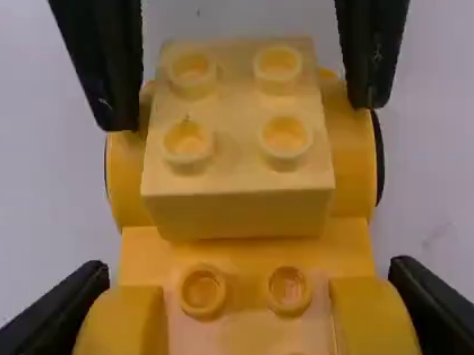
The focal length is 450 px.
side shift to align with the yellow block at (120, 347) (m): left 0.021
